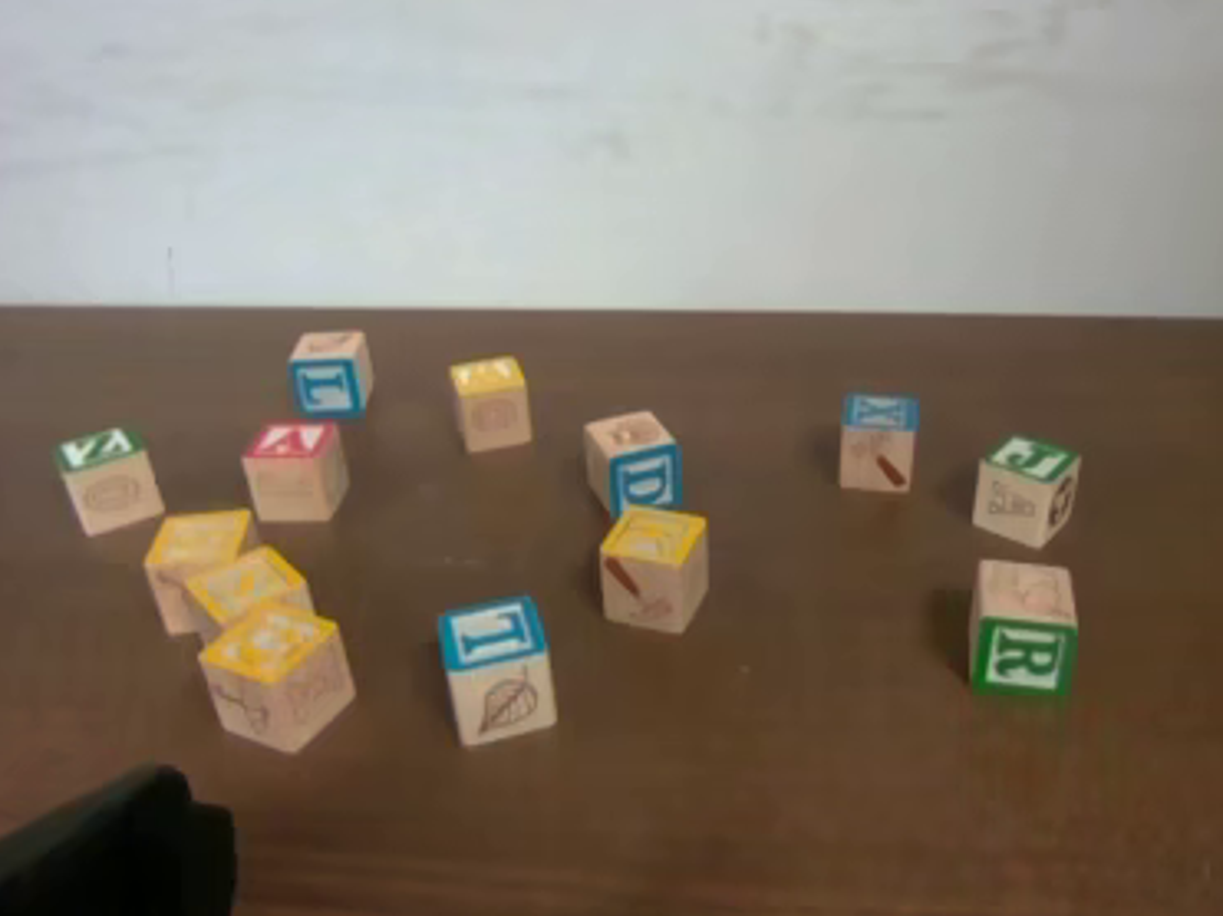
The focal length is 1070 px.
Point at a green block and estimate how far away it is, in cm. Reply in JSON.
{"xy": [1023, 657], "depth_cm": 34.0}
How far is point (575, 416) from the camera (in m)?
0.518
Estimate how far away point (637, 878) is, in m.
0.288
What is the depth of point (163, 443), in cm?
49.8
